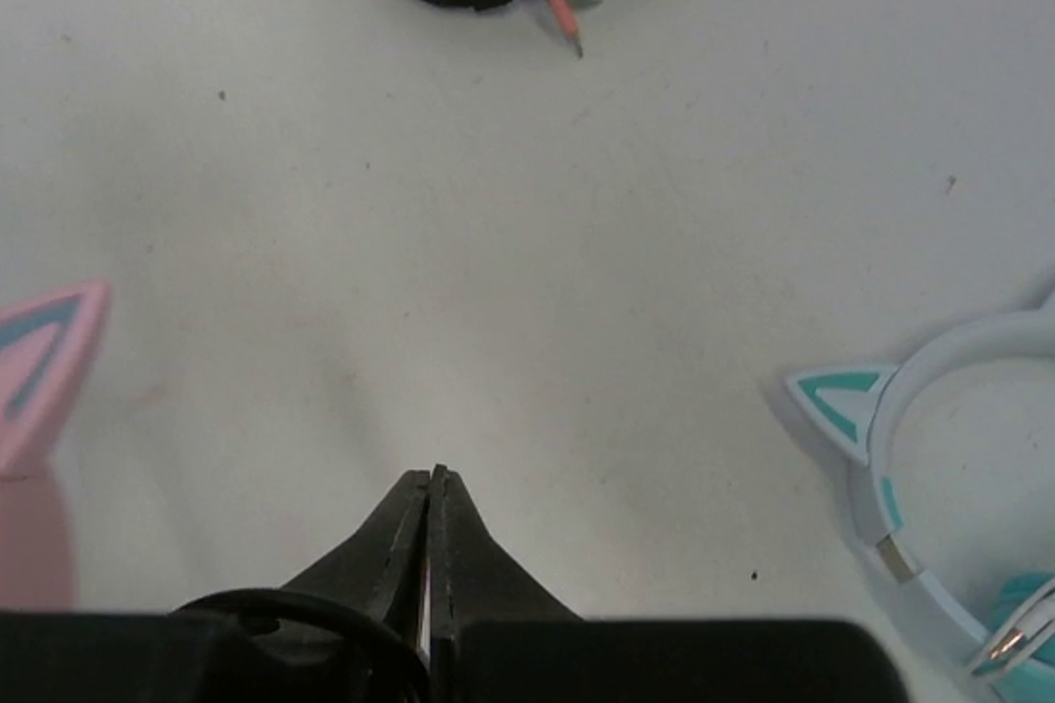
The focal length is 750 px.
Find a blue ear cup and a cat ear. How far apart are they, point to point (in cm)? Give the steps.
Blue ear cup: pixel (1038, 692), depth ≈ 27.3 cm
Cat ear: pixel (838, 400), depth ≈ 33.4 cm
Gap across the image ≈ 11.7 cm
Depth gap = 33.4 - 27.3 = 6.1 cm
Distance = √(gap across the image² + depth gap²) = √(11.7² + 6.1²) = 13.2 cm
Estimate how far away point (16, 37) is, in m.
0.475
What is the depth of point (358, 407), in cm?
38.3
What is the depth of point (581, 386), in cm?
37.5
